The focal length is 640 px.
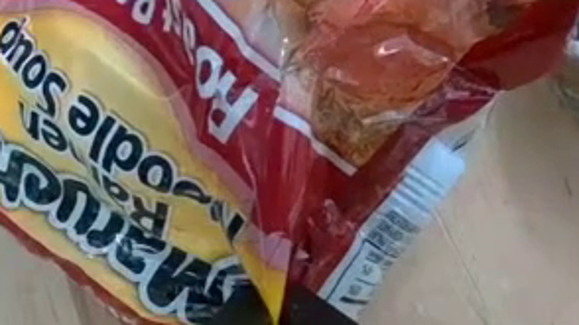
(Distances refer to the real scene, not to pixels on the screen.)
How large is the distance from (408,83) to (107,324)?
0.091m

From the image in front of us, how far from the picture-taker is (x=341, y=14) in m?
0.109

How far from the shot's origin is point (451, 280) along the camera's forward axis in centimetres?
13.6

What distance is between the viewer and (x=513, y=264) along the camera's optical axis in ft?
0.441

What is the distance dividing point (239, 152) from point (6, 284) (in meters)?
0.089

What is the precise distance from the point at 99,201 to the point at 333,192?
1.79 inches

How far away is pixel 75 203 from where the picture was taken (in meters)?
0.123

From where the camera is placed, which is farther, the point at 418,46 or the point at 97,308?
the point at 97,308

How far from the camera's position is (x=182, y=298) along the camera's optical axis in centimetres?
11.5

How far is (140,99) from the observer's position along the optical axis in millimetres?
119

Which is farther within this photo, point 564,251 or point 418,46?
point 564,251

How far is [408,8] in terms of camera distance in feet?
0.356

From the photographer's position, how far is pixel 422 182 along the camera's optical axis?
119 millimetres

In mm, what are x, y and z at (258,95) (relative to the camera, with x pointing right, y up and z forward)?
(-5, 11, 107)

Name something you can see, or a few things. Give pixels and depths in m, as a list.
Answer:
- ramen noodle packet (247, 117): 0.107 m

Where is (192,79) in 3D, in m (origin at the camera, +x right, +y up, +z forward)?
(-0.017, 0.014, 0.114)
